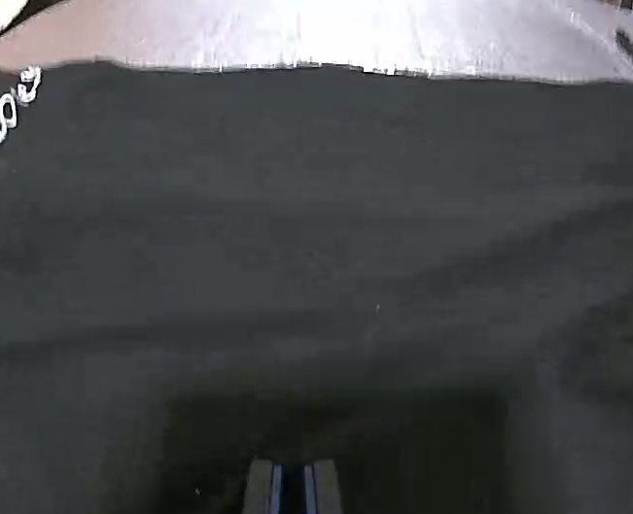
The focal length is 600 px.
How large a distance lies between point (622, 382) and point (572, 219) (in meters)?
0.068

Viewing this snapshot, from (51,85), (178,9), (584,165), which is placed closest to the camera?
(584,165)

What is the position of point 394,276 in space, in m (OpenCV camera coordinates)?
(0.022, 0.005, 0.172)

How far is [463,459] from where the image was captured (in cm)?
12.8

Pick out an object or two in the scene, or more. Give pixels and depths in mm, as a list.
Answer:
- silver quilted mat (332, 30): 365 mm

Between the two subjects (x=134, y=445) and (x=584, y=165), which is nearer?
(x=134, y=445)

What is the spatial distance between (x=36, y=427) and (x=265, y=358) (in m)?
0.059

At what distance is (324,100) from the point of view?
0.250m

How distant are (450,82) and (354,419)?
0.191m

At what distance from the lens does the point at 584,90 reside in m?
0.269

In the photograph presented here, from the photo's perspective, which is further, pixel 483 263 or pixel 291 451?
pixel 483 263

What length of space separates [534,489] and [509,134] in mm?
160

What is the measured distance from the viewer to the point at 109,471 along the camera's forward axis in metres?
0.118

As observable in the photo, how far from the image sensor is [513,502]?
0.392 ft

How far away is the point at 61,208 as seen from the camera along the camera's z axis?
0.187 m

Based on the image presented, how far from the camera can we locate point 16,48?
1.246 feet

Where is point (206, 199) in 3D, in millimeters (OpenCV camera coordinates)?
(-36, -19, 196)

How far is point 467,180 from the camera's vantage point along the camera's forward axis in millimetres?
212
